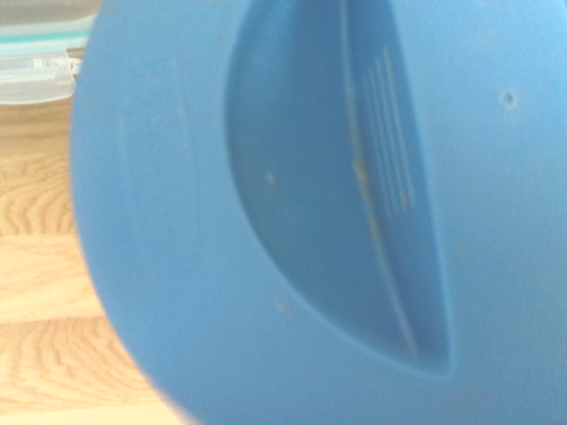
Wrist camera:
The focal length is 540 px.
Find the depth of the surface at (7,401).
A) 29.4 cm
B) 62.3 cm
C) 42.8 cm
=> A)
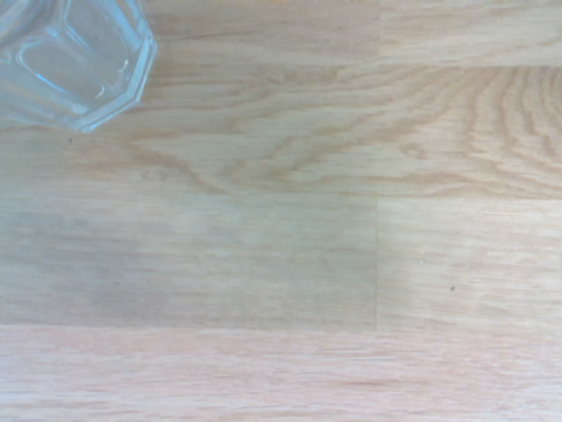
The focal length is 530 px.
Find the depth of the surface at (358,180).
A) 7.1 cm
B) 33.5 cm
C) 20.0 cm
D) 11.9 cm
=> C)
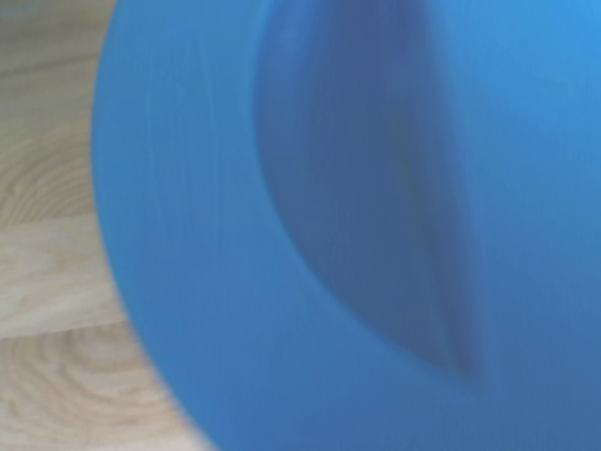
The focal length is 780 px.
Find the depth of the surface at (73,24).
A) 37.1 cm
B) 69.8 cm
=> A)
